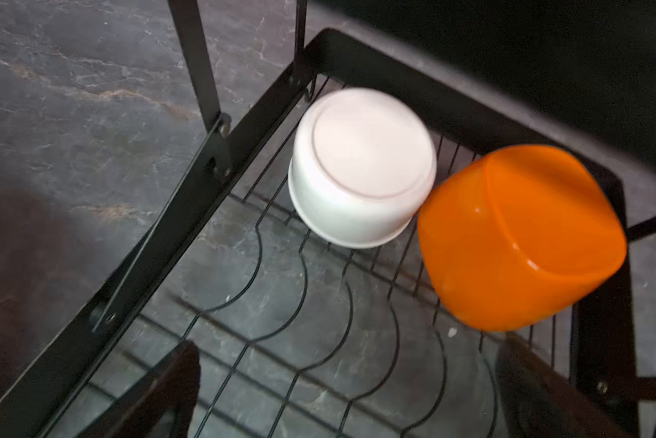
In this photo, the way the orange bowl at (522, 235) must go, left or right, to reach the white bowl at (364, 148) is left.
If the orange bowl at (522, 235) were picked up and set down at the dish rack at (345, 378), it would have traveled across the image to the left.
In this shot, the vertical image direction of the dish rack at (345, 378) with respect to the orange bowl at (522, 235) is down.
